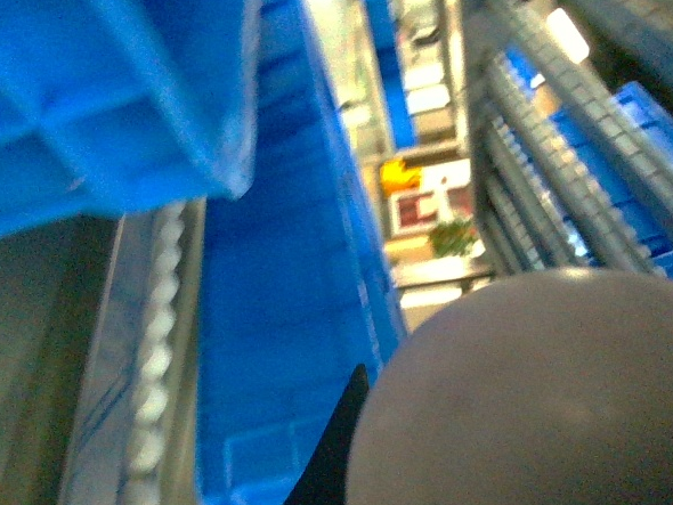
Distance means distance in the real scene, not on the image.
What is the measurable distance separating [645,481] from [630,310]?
0.084ft

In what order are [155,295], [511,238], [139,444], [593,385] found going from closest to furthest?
1. [593,385]
2. [139,444]
3. [155,295]
4. [511,238]

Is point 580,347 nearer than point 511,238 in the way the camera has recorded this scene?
Yes

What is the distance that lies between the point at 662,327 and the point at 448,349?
33 mm

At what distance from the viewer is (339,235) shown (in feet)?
1.392

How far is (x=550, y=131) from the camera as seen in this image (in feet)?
2.596

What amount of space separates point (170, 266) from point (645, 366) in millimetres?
437

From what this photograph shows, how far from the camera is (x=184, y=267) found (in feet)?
1.465

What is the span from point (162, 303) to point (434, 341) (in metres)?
0.396

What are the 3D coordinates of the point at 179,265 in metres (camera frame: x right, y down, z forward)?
(-0.153, 0.013, 0.450)

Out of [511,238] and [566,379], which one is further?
[511,238]

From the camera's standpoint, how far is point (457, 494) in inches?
2.58

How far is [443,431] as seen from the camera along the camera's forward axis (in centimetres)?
7.2

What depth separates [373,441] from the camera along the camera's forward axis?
0.257 ft

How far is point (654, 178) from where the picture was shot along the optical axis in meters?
0.532

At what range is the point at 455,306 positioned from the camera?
92mm

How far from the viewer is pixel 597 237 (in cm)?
66.8

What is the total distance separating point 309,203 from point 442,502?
40.3cm

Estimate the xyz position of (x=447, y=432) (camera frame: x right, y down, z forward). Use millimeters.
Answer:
(18, 29, 71)

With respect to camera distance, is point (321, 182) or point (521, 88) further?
point (521, 88)

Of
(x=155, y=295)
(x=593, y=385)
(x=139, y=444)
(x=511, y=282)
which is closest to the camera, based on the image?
(x=593, y=385)

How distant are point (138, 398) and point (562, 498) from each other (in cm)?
35.9

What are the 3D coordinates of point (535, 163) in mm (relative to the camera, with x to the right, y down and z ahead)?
(365, -163, 840)
